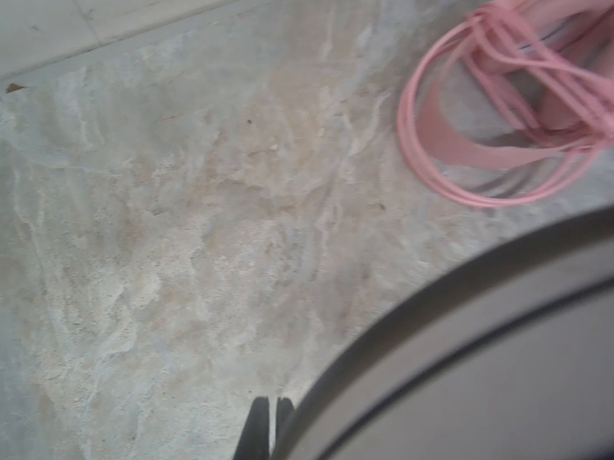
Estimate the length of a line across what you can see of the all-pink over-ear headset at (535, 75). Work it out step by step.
Actual size ≈ 16.2 cm
Endpoints: (477, 9), (600, 149)
Apparent size = √((600 - 477)² + (149 - 9)²) = 186 px
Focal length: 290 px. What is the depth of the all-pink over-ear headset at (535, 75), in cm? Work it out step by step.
Depth = focal length · actual size / apparent size = 290 · 16.2 / 186 = 25.3 cm
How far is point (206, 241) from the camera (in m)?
0.291
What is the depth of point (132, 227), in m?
0.294
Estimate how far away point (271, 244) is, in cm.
29.0
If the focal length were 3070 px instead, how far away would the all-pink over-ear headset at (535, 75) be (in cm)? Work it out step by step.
Depth = focal length · actual size / apparent size = 3070 · 16.2 / 186 = 267.4 cm
